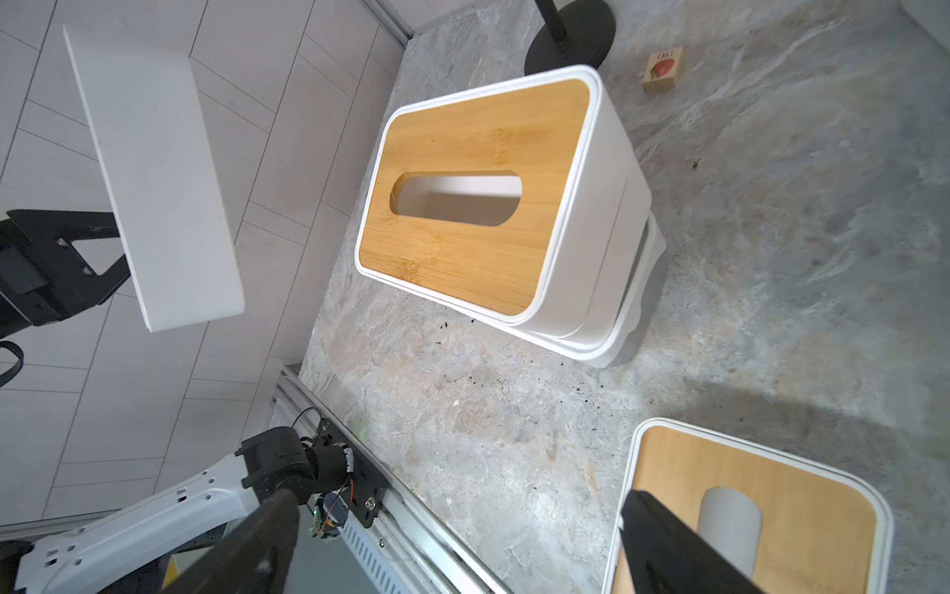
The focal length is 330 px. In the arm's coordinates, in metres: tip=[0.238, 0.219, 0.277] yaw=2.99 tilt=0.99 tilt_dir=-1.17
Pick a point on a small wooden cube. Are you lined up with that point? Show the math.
Small wooden cube: pixel (664, 67)
Going straight down, the gripper lands at: (634, 463)
Offset right in the image ≈ 0.075 m
Offset up in the image ≈ 0.354 m
Image right, in the arm's axes = (cos(yaw), sin(yaw)) = (cos(2.99), sin(2.99)) = (-0.989, 0.151)
Image up, in the arm's axes = (-sin(yaw), cos(yaw)) = (-0.151, -0.989)
Move = offset right * image right + offset up * image up = 0.075 * (-0.989, 0.151) + 0.354 * (-0.151, -0.989) = (-0.128, -0.339) m
Goal = tip + move = (0.238, 0.219) + (-0.128, -0.339) = (0.110, -0.120) m
Length of the move = sqrt((-0.128)^2 + (-0.339)^2) = 0.362 m
Lined up (within 0.02 m)? 0.362 >= 0.02, so no
